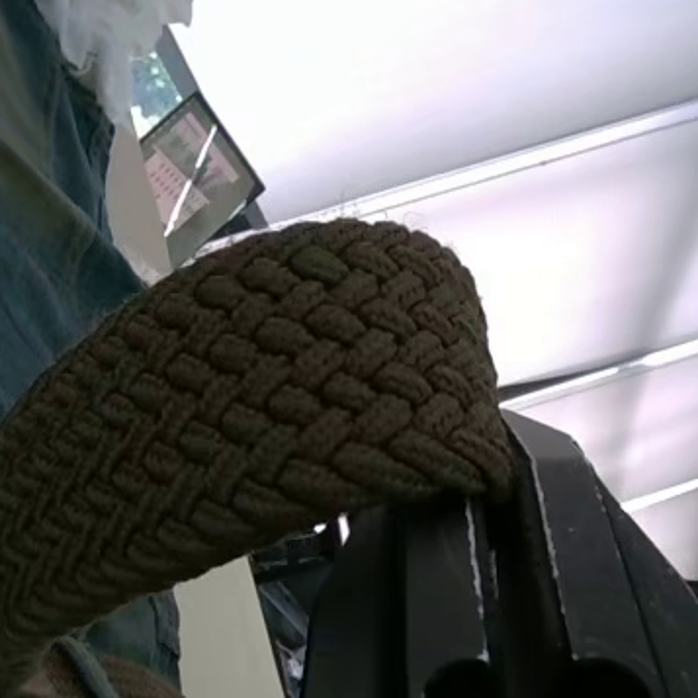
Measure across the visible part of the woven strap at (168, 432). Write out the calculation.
Actual span ≈ 2.8 cm
Edges: (116, 314), (224, 559)
Span in the image = √((224 - 116)² + (559 - 314)²) = 268 px
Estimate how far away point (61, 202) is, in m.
0.420
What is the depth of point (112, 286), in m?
0.464
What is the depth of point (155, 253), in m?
0.638
